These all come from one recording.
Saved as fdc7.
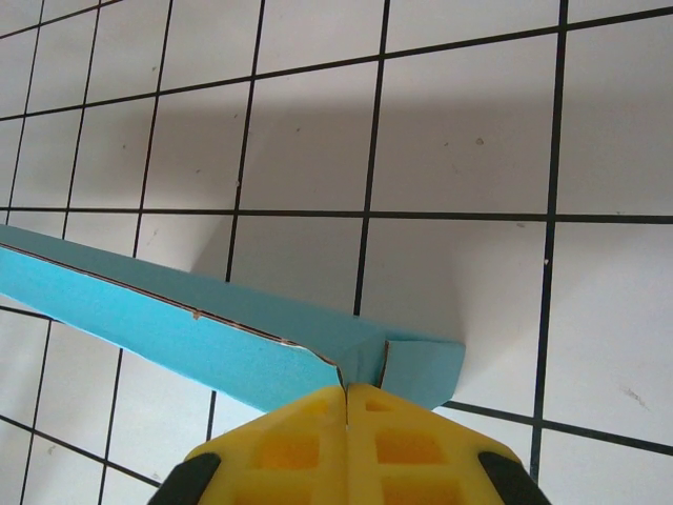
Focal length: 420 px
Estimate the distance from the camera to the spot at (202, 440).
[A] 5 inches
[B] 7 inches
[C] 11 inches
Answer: [C]
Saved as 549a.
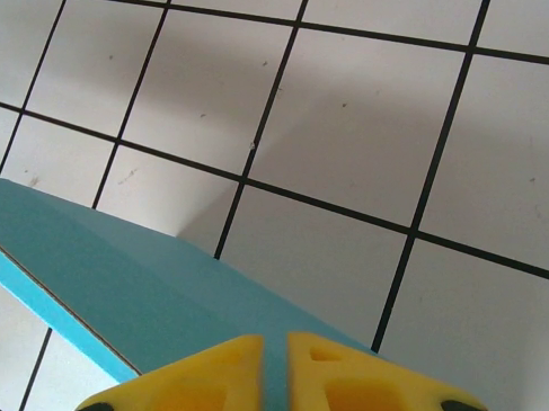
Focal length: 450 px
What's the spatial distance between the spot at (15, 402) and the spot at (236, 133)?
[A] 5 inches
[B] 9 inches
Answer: [B]
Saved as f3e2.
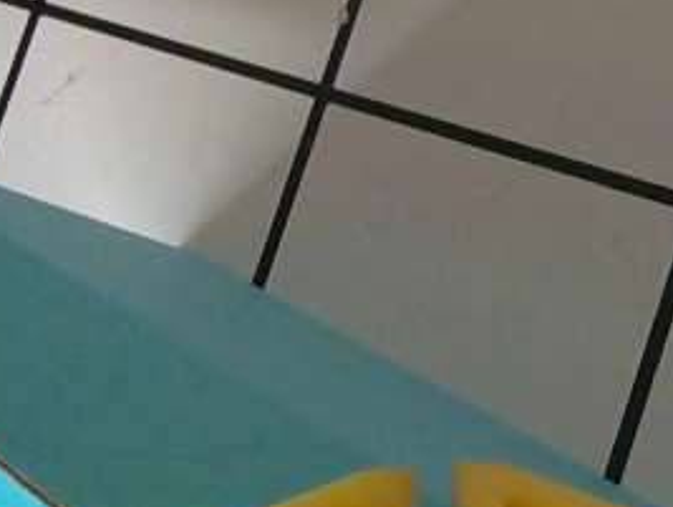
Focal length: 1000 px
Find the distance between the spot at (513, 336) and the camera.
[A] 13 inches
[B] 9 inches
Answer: [B]
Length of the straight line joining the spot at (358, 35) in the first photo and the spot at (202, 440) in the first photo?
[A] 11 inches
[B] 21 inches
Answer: [A]
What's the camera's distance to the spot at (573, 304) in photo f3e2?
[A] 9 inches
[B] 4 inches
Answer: [A]
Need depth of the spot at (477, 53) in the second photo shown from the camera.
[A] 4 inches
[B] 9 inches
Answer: [B]
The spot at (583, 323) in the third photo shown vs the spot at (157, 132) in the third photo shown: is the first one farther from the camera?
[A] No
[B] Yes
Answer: [A]
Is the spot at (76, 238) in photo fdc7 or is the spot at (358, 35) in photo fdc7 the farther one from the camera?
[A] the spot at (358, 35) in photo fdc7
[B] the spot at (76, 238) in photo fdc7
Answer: [B]
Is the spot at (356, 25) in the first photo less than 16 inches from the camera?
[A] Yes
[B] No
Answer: [A]
